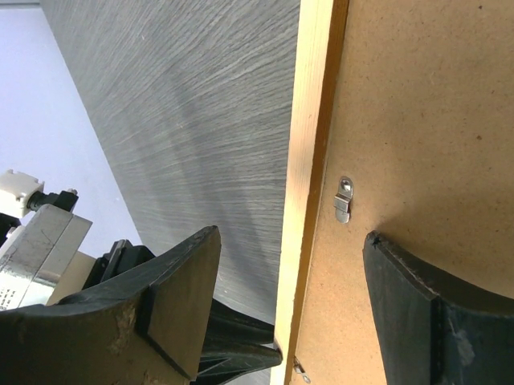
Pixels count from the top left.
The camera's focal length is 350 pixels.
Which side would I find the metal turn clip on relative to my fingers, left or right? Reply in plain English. From the hand's current position, the metal turn clip is to the right.
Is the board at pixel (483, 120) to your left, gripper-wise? no
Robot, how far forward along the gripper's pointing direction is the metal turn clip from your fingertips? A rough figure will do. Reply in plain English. The gripper's remaining advance to be level with the metal turn clip is 18 millimetres.
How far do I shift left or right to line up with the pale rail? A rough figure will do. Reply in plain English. The lateral move that lines the hand up with the pale rail is 9 millimetres right.
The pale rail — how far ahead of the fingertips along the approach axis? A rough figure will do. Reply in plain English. Moving straight along its axis, the tool tip reaches the level of the pale rail after 37 millimetres.
